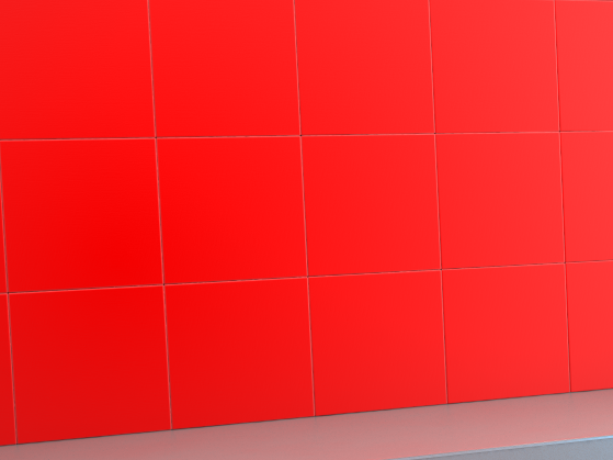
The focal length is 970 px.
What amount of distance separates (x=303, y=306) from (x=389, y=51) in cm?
97

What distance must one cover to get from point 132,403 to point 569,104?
1947mm

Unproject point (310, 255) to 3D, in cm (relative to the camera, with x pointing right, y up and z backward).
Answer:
(2, -9, -347)

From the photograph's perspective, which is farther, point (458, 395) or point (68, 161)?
point (458, 395)

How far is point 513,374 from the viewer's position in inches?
142

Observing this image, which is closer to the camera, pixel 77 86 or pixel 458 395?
pixel 77 86

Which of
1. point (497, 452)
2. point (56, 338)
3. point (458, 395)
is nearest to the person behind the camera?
point (497, 452)

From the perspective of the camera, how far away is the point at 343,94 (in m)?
3.51

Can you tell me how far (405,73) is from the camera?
3.55m

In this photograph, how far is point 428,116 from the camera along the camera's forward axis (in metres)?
3.56

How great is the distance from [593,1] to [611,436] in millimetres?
1748

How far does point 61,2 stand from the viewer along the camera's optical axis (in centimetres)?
334

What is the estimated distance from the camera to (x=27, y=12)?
10.9ft

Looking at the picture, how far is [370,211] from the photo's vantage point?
3513 mm

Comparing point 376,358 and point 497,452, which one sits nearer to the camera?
point 497,452

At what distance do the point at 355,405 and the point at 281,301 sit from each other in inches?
18.3

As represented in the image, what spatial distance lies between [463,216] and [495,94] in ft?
1.55

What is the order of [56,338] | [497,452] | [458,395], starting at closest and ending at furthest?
[497,452] < [56,338] < [458,395]

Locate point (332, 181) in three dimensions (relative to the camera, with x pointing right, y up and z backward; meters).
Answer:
(0.10, 0.17, -3.49)

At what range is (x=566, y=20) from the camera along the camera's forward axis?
368 centimetres

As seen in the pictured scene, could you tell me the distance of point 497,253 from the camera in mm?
3599

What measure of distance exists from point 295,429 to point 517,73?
5.11 feet

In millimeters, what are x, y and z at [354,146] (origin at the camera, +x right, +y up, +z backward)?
(175, 298, -3508)
